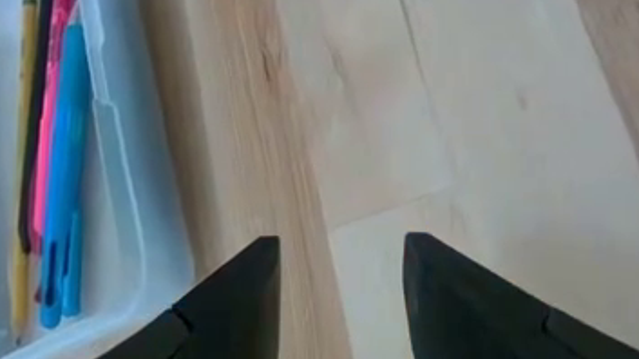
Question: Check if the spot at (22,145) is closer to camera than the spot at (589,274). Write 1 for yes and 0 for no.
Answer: 0

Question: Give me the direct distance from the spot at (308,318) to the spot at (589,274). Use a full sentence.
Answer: The real-world distance between the spot at (308,318) and the spot at (589,274) is approximately 83mm.

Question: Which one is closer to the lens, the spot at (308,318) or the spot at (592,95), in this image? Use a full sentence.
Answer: Comparing the spot at (308,318) and the spot at (592,95), the smaller distance from the camera belongs to the spot at (592,95).

